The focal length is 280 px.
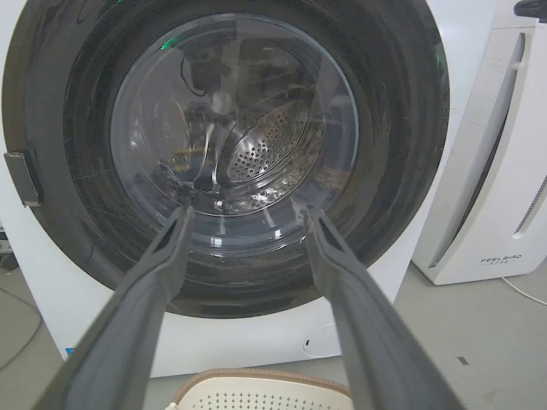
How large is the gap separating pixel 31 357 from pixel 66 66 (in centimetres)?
66.8

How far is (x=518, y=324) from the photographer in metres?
0.757

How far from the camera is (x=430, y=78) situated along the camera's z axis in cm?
30.7

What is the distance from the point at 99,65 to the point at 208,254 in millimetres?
271

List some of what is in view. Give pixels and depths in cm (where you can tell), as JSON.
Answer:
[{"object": "white appliance", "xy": [518, 170], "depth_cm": 66.0}, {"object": "clear glass bowl", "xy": [233, 114]}]

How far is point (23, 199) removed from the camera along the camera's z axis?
28.2 centimetres

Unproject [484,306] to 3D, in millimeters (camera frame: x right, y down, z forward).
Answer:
(593, 287, 809)

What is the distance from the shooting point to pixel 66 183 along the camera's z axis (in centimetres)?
29.8

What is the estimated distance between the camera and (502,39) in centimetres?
57.6

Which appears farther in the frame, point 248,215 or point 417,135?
point 248,215

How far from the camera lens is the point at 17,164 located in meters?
0.264

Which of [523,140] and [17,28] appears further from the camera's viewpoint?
[523,140]

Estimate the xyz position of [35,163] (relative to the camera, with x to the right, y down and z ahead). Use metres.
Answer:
(-0.257, -0.044, 0.276)

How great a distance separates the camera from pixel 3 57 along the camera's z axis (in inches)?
9.68

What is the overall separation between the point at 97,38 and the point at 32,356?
2.308 ft

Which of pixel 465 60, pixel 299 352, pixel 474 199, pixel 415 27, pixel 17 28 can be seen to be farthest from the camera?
pixel 474 199

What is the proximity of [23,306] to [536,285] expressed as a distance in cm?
150.7

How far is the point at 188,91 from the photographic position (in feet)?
1.074
